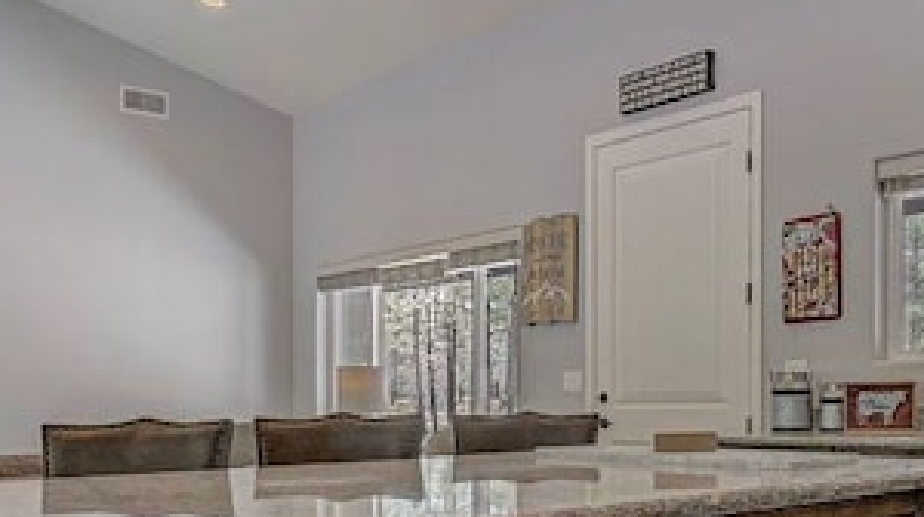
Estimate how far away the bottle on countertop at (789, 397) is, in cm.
445.7
